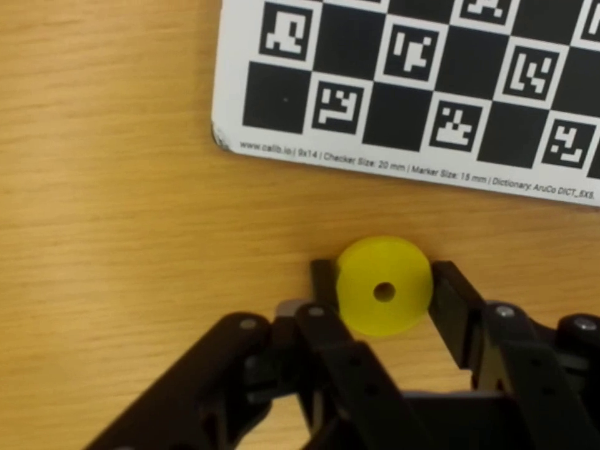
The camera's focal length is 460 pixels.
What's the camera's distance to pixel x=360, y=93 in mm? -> Around 145 mm
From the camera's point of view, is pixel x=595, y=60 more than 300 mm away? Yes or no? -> No
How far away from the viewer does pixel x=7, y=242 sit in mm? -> Around 160 mm
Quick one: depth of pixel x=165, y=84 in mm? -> Around 148 mm
